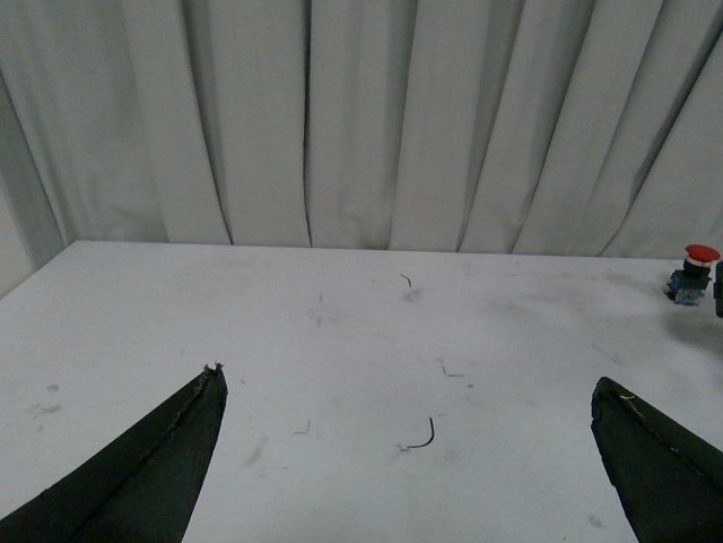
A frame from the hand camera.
1. From the camera, how far is the surface at 103,385, in mm? Use a full sentence.
Relative to the camera, the surface at 103,385 sits at a depth of 442 mm.
2. From the camera, how far is the surface at 77,325, in mm? Use a full sentence.
Relative to the camera, the surface at 77,325 sits at a depth of 524 mm.
3. From the camera, how far is the surface at 27,115, in mm? Use a full sentence.
Relative to the camera, the surface at 27,115 sits at a depth of 577 mm.
4. From the camera, how far is the surface at 301,460, in mm? Use a full sentence.
Relative to the camera, the surface at 301,460 sits at a depth of 377 mm.
5. From the camera, how far is the surface at 521,336, in mm? Use a full sentence.
Relative to the camera, the surface at 521,336 sits at a depth of 534 mm.
